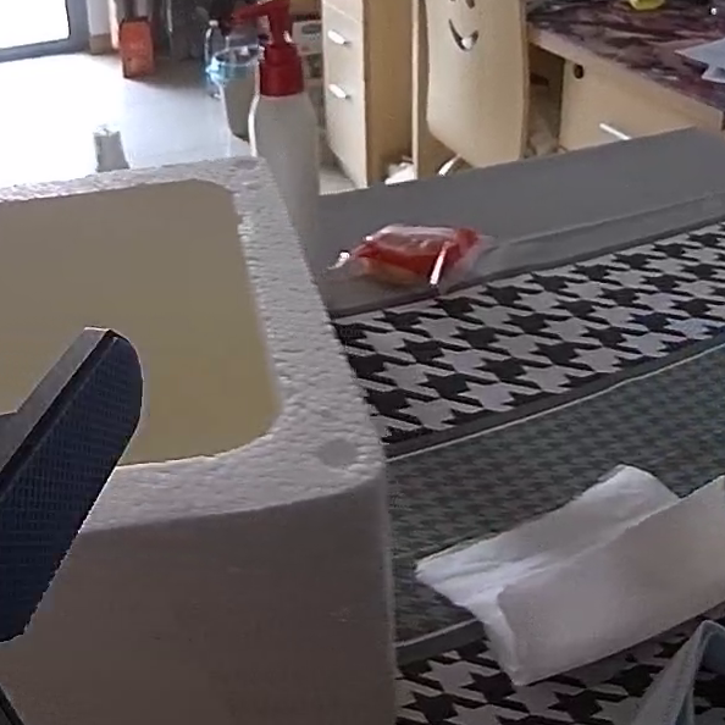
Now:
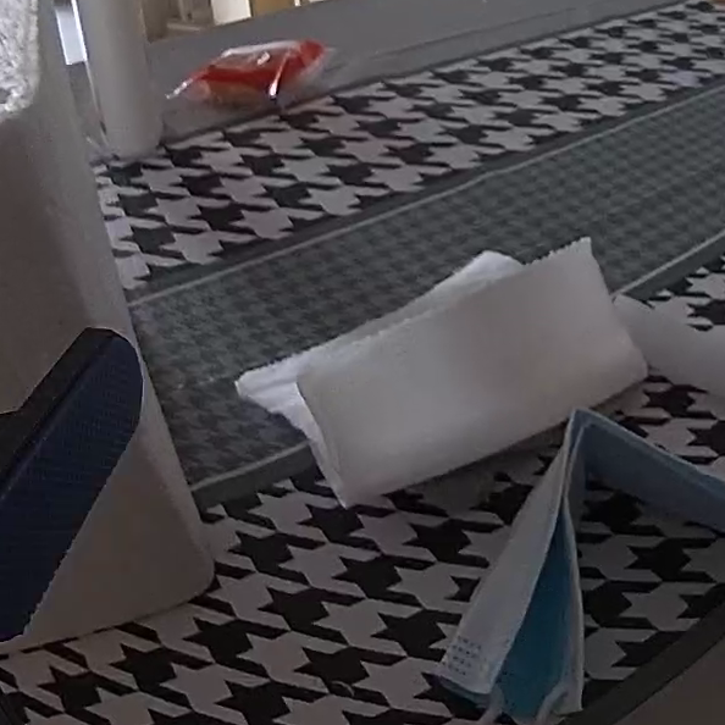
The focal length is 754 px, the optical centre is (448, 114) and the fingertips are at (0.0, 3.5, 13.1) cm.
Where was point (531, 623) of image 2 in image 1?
out of view
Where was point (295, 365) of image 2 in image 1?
[469, 560]
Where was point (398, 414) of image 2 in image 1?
[570, 620]
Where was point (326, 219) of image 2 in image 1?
[484, 414]
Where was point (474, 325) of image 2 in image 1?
[631, 550]
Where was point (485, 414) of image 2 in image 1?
[633, 618]
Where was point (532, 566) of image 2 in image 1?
out of view
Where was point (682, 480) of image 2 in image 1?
out of view
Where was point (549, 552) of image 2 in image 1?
out of view
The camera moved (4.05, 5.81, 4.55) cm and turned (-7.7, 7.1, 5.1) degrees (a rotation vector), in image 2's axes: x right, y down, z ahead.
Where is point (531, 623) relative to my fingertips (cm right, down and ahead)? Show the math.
Match in image 1: out of view, so can't triangulate
Estimated depth ~ 15.1 cm
Right of the camera ~ 2.0 cm
Down from the camera ~ 12.3 cm
From the fingertips = (right, down, depth) - fingertips = (2.0, 12.3, 15.1) - (0.0, 3.5, 13.1) = (2.0, 8.8, 2.0) cm
Between the fingers? no
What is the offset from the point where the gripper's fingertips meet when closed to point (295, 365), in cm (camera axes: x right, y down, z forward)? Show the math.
Match in image 1: (469, 560)
Lens distortion: too large to triangulate
Estimated depth ~ 24.9 cm
Right of the camera ~ -5.3 cm
Down from the camera ~ 8.7 cm
From the fingertips = (right, down, depth) - fingertips = (-5.3, 8.7, 24.9) - (0.0, 3.5, 13.1) = (-5.3, 5.2, 11.8) cm
Between the fingers? no
